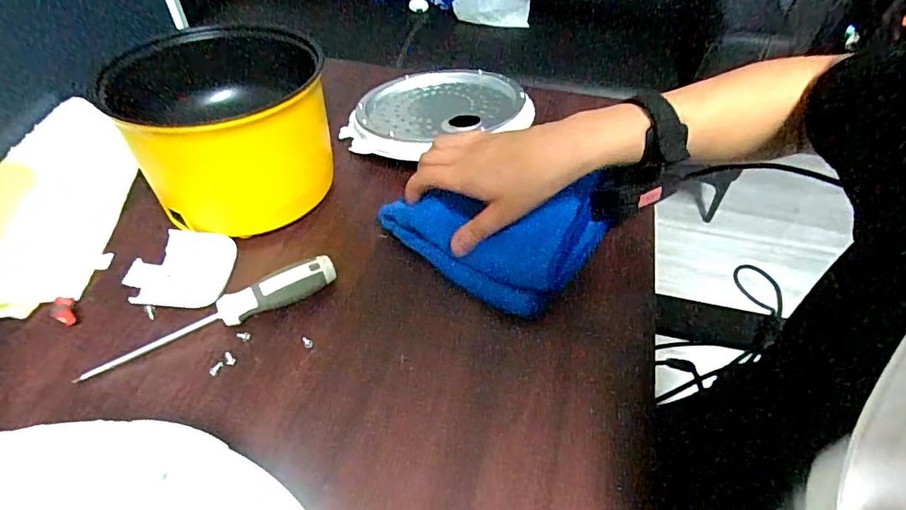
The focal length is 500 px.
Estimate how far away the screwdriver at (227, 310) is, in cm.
37.2
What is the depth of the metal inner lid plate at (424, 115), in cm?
56.1
